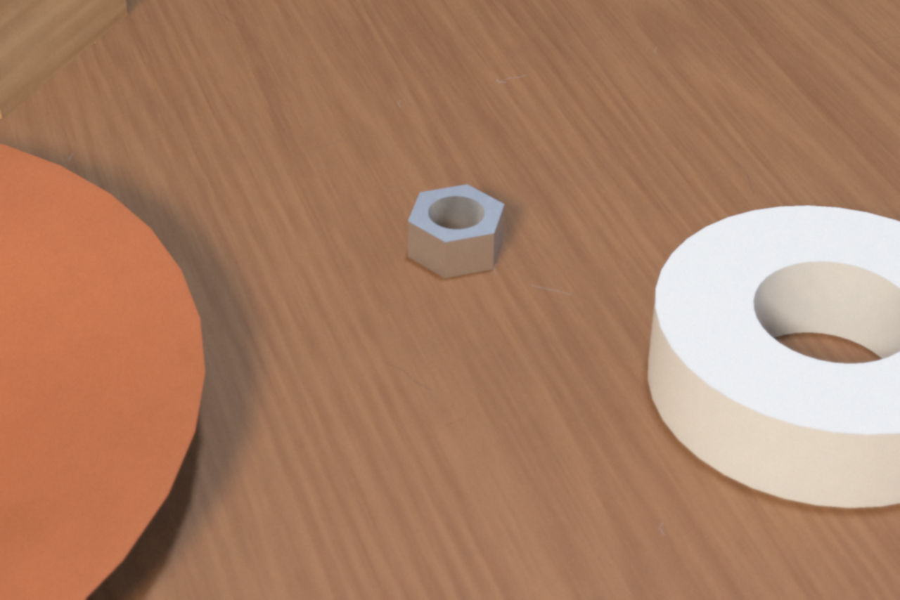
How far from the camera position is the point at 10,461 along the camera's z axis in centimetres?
31.5

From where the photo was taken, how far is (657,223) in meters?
0.385

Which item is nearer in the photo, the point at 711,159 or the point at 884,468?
the point at 884,468

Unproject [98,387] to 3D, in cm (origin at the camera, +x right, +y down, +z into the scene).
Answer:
(-6.7, 1.7, 32.3)

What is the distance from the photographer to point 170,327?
0.331m

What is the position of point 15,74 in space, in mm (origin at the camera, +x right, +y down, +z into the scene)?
(-108, -56, 418)

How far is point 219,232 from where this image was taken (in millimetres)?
381

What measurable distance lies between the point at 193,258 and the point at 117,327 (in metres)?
0.043

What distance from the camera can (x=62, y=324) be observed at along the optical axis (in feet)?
1.114

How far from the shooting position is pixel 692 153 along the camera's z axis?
408mm

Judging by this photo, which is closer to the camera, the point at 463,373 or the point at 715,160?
the point at 463,373

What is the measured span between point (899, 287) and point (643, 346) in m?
0.053

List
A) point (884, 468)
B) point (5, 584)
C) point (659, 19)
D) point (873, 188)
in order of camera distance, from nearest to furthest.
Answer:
point (5, 584)
point (884, 468)
point (873, 188)
point (659, 19)

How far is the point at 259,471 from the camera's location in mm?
322

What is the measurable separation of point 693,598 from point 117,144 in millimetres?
189

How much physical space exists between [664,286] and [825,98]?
11.5 cm

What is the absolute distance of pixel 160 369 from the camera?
32.2 centimetres
